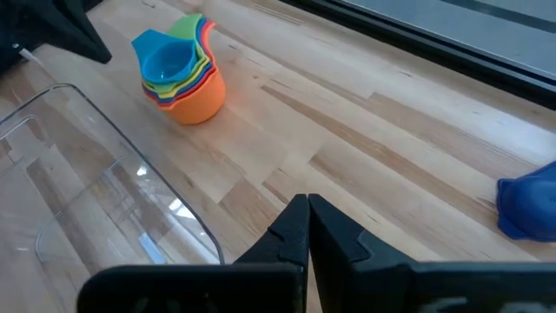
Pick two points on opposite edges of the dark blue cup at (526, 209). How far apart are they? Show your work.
Real size ≈ 5.4 cm
Opposite edges: (526, 175), (526, 239)
Size in pixels = 239 − 175 = 64 px
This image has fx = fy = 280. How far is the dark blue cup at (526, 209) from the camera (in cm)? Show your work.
Depth = focal length × real size ÷ size in pixels = 280 × 5.4 ÷ 64 = 23.6 cm
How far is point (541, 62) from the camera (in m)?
0.28
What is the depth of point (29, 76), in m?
0.45
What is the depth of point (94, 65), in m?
0.43
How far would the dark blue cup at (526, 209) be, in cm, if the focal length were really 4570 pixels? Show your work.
Depth = focal length × real size ÷ size in pixels = 4570 × 5.4 ÷ 64 = 385.6 cm
